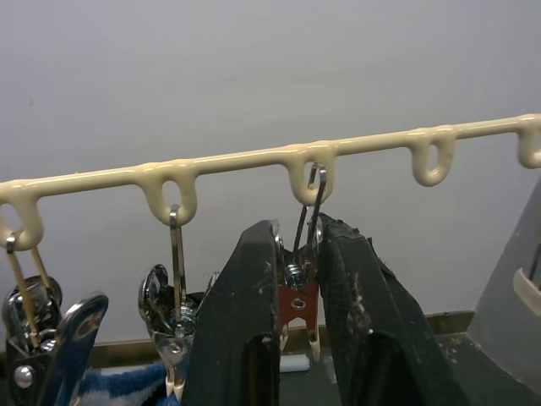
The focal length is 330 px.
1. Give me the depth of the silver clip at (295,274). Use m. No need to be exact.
About 0.10 m
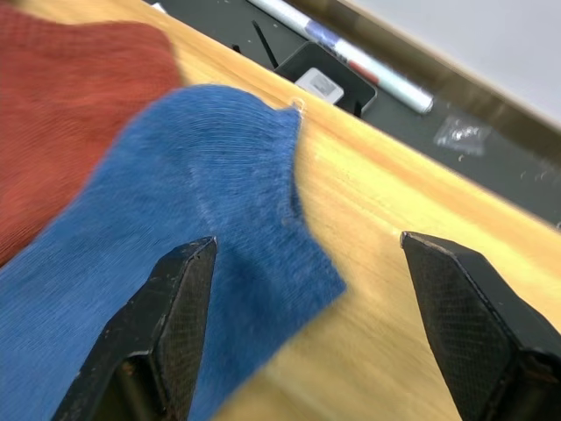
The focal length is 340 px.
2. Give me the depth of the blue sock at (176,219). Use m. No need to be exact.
About 0.12 m
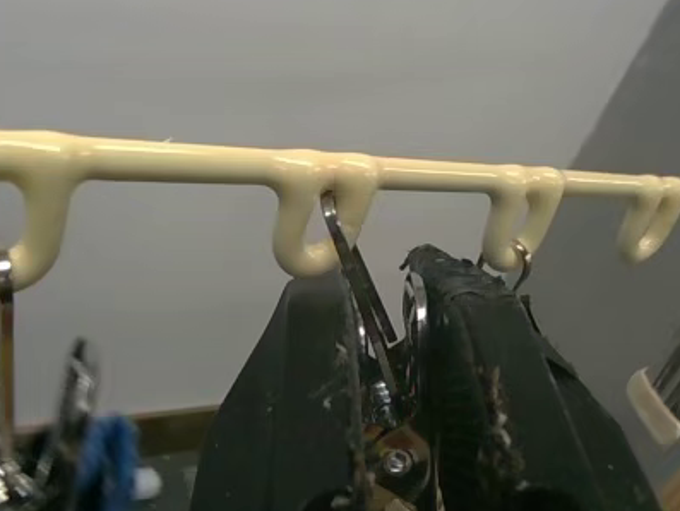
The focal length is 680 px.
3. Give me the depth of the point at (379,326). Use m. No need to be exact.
About 0.10 m
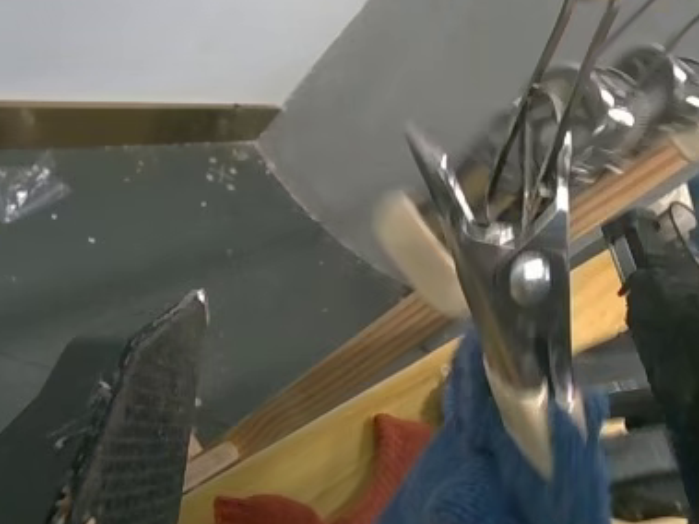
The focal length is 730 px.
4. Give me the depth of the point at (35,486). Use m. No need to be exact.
About 0.06 m
